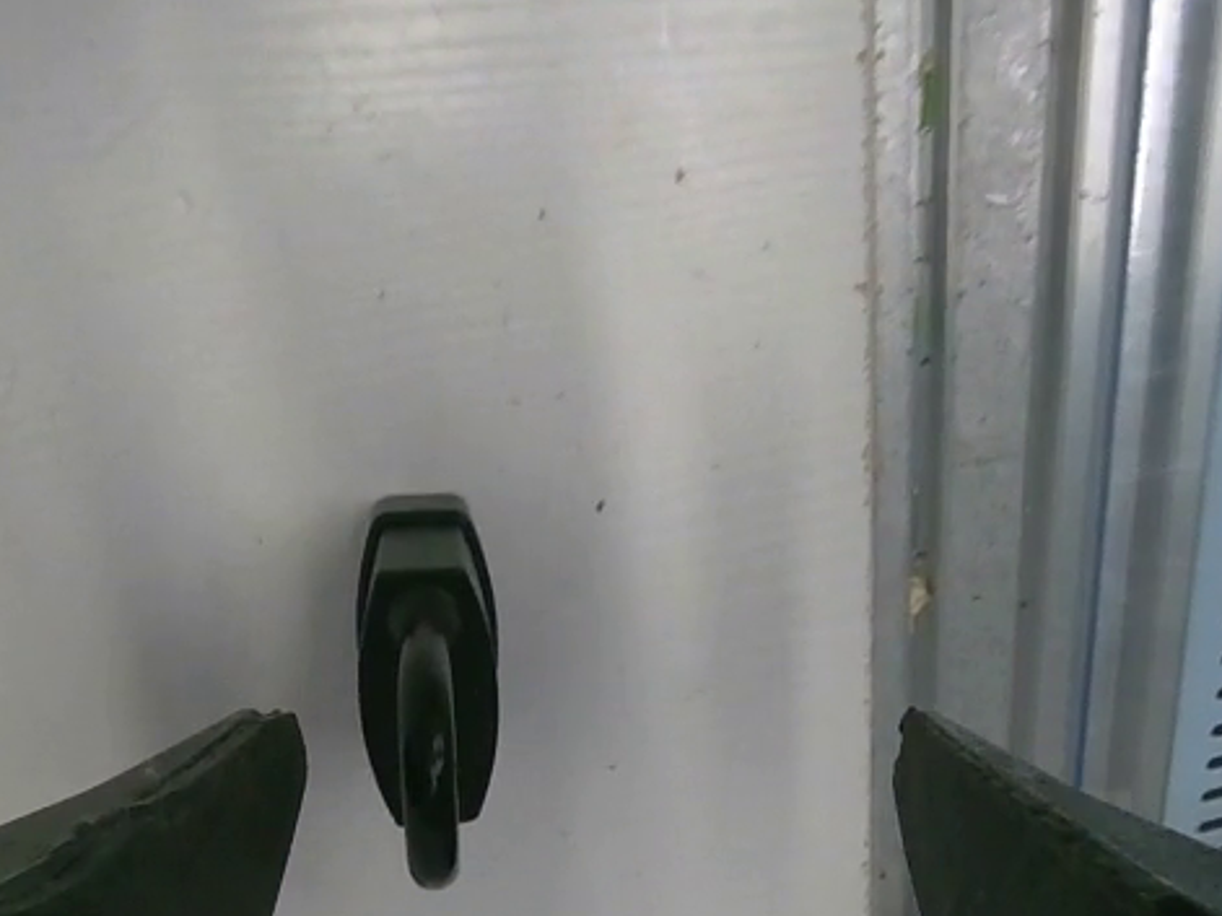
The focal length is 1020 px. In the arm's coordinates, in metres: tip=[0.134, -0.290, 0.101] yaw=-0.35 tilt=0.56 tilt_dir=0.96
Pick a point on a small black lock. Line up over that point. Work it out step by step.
Small black lock: pixel (426, 691)
Spot straight below the gripper: (536, 560)
Gap right in the image ~ -0.024 m
Gap up in the image ~ 0.003 m
Image right, in the arm's axes = (cos(yaw), sin(yaw)) = (cos(-0.35), sin(-0.35)) = (0.939, -0.343)
Image up, in the arm's axes = (-sin(yaw), cos(yaw)) = (0.343, 0.939)
Move = gap right * image right + gap up * image up = -0.024 * (0.939, -0.343) + 0.003 * (0.343, 0.939) = (-0.022, 0.011) m
New position = tip + move = (0.134, -0.290) + (-0.022, 0.011) = (0.112, -0.279) m
Length of the move = sqrt((-0.022)**2 + 0.011**2) = 0.025 m
Lined up before the move (within 0.02 m)? 0.025 >= 0.02, so no
